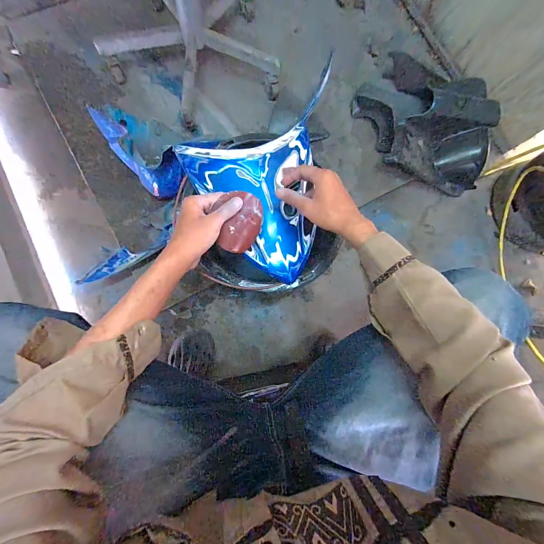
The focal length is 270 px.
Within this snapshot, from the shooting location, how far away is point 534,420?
0.249 metres

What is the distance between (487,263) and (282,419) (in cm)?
80.2

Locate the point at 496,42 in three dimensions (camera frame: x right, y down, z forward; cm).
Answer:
(67.7, -69.4, 80.7)

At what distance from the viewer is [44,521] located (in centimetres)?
20.0

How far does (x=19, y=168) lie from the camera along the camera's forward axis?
79.1cm

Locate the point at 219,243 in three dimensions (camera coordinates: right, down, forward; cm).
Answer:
(-8.1, -4.4, 41.7)

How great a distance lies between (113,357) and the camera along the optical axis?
0.303 meters

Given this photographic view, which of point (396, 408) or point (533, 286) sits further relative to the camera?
point (533, 286)

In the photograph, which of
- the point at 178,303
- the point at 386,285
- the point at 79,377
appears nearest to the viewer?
the point at 79,377

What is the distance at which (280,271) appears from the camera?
0.497 metres

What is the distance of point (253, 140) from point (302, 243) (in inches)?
9.55

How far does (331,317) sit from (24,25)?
136.4 cm

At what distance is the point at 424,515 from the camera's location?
0.222 meters

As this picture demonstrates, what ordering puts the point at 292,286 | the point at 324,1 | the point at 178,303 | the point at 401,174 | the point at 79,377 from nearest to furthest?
the point at 79,377, the point at 292,286, the point at 178,303, the point at 401,174, the point at 324,1

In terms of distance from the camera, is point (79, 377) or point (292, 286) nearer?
point (79, 377)

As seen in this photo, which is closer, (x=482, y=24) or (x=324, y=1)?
(x=482, y=24)

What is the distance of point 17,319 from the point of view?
1.034 feet

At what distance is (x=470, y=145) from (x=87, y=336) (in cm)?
102.8

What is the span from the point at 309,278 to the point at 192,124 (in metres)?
0.607

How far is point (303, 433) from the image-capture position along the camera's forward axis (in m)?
0.406

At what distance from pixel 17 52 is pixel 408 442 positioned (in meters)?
1.449

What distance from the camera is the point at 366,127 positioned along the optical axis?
2.761ft

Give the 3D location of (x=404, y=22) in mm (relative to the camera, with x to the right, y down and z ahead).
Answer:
(479, -902, 966)
